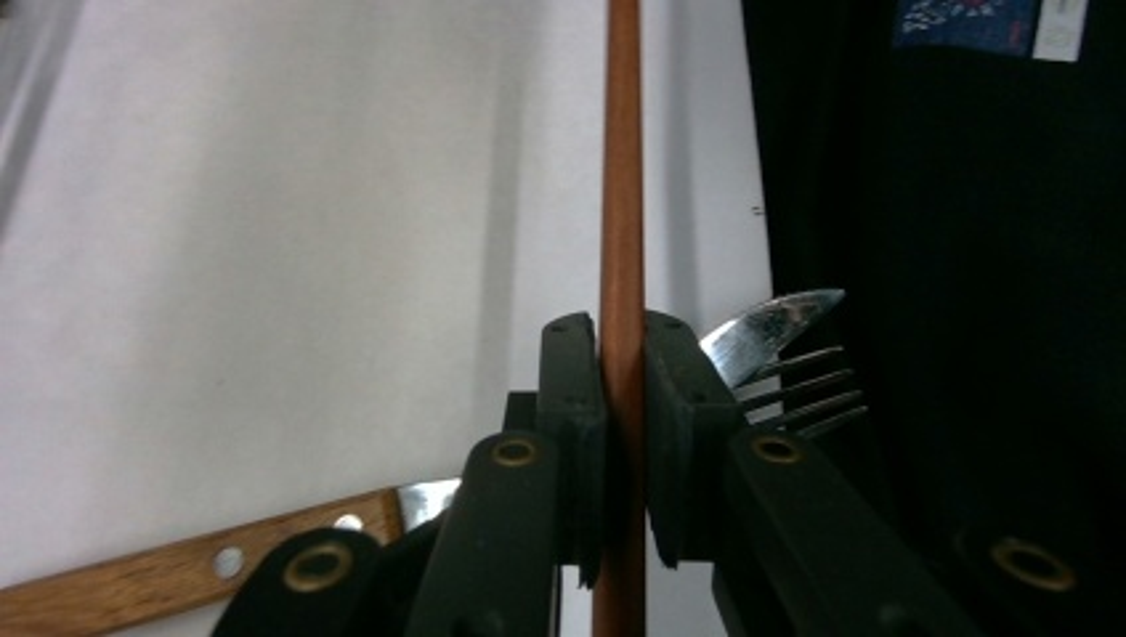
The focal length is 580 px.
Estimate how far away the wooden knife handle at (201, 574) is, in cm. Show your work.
Physical size ≈ 1.4 cm
Edges: (192, 539), (209, 600)
Apparent size = √((209 - 192)² + (600 - 539)²) = 63 px
Depth = focal length · physical size / apparent size = 580 · 1.4 / 63 = 12.9 cm
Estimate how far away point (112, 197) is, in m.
0.167
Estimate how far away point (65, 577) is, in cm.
12.5
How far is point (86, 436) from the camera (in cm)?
14.5
